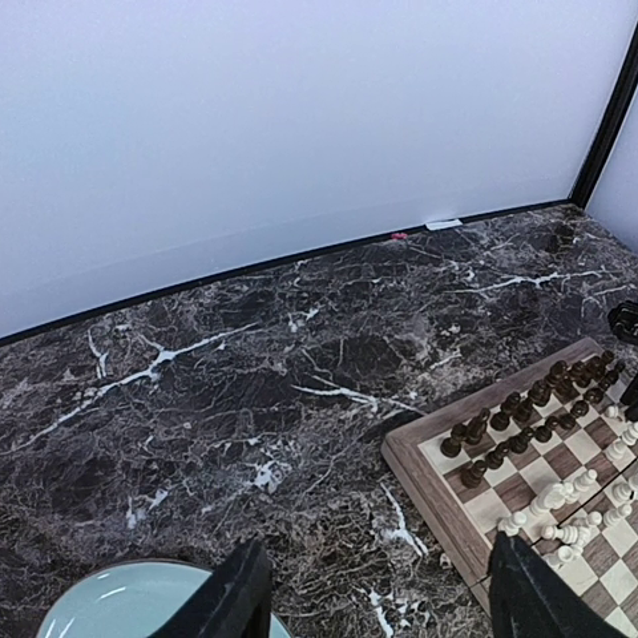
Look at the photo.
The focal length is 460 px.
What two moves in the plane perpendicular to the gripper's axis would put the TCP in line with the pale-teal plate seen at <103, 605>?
0.189 m left, 0.190 m down
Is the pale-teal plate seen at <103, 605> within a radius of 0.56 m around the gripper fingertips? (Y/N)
Y
